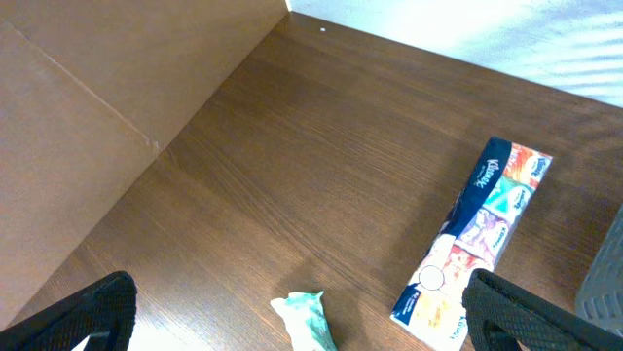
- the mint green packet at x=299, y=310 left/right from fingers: Left by 1.5 centimetres.
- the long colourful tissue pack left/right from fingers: Right by 17.7 centimetres.
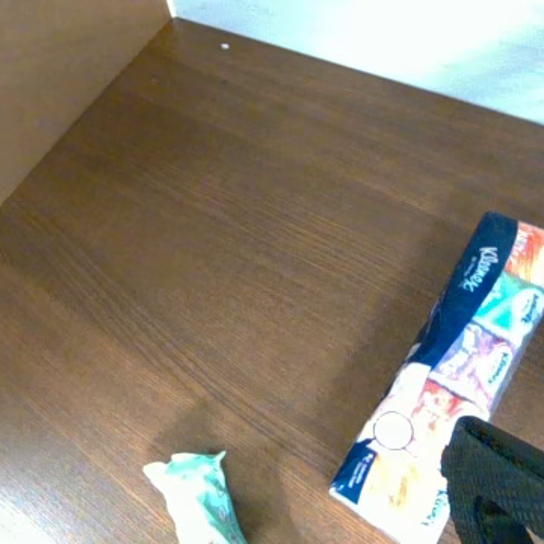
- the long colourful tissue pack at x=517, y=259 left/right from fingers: Right by 24.4 centimetres.
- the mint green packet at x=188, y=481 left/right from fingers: Left by 1.5 centimetres.
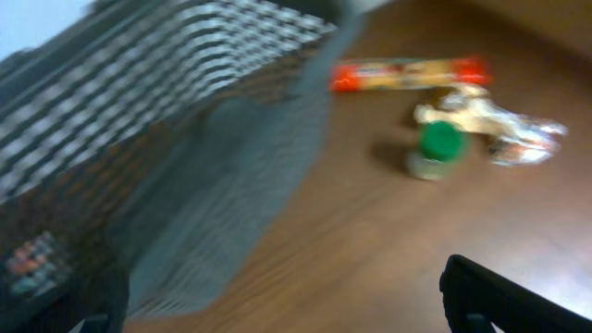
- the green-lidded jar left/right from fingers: Right by 21.1 centimetres.
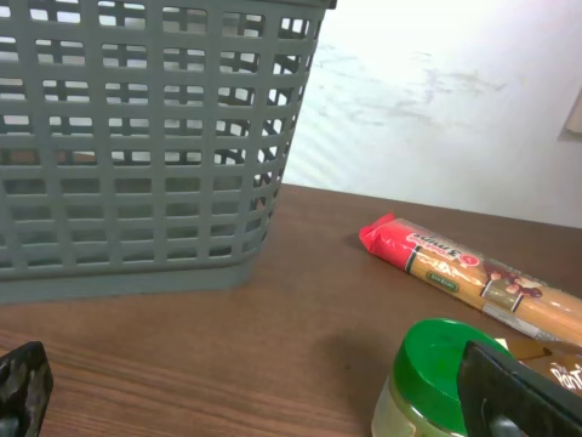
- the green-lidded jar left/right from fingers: Right by 8.8 centimetres.
